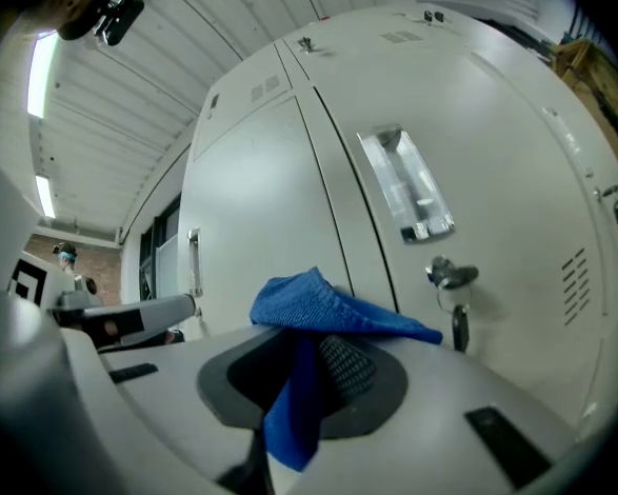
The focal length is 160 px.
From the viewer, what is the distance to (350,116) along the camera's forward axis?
147mm

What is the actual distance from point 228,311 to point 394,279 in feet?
0.61

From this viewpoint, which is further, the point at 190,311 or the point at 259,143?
the point at 259,143

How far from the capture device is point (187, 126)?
4.055ft

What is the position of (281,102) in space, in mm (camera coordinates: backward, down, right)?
(-195, -227, -41)

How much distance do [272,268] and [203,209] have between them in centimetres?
17.3

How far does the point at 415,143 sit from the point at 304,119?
0.14 meters

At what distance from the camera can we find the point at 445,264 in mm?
97

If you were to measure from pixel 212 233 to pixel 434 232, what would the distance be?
260 mm

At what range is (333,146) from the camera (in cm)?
15.0

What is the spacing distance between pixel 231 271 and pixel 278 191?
113 mm

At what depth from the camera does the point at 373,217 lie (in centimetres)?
12.7

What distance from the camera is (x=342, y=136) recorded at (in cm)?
14.7

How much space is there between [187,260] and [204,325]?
11.2cm

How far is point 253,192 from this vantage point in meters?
0.19

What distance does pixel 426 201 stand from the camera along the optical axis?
110 mm

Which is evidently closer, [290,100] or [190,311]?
[190,311]

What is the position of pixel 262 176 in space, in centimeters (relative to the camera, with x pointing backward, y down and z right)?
(-18.3, -8.9, -5.7)

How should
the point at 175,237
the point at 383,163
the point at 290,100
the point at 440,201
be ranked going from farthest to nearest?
the point at 175,237
the point at 290,100
the point at 383,163
the point at 440,201

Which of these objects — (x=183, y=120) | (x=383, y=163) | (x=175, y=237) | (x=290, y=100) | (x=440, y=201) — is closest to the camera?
(x=440, y=201)

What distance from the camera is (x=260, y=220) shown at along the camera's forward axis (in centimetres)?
17.4

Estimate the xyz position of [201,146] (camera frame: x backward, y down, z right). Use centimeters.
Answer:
(-27.8, -22.6, -24.0)
